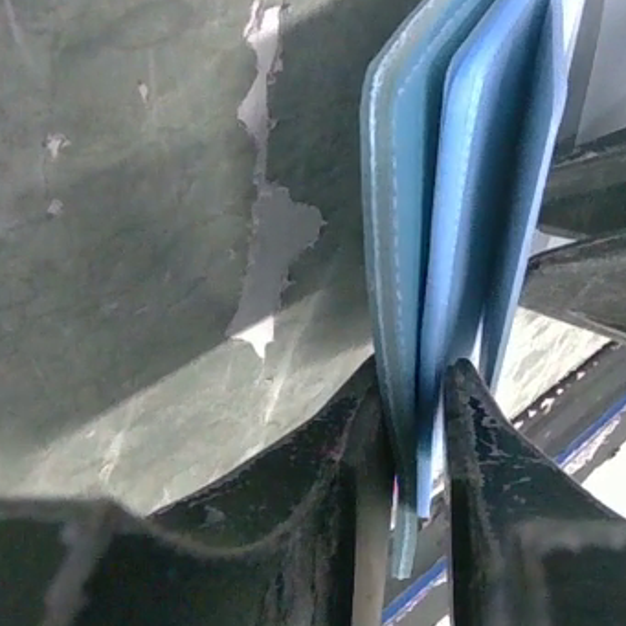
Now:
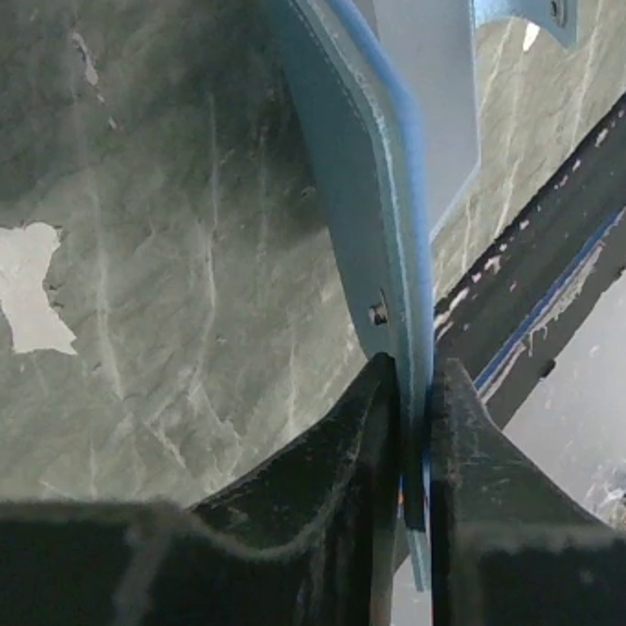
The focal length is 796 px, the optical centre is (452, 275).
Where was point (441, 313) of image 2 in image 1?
hidden
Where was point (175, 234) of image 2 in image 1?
hidden
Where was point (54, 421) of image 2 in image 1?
[210, 424]
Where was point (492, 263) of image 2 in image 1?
[547, 403]
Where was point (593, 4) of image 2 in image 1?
out of view
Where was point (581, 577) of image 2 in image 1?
on the gripper
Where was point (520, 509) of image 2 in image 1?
on the gripper
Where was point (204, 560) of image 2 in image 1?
on the gripper
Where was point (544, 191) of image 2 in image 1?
[602, 349]
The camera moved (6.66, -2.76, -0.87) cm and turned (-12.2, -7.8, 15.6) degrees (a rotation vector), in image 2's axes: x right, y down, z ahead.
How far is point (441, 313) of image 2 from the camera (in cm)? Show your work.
In image 1: hidden, so can't triangulate
Depth by eye ≈ 29.7 cm
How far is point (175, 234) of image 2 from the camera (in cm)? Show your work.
In image 1: hidden, so can't triangulate
Depth by eye ≈ 17.9 cm
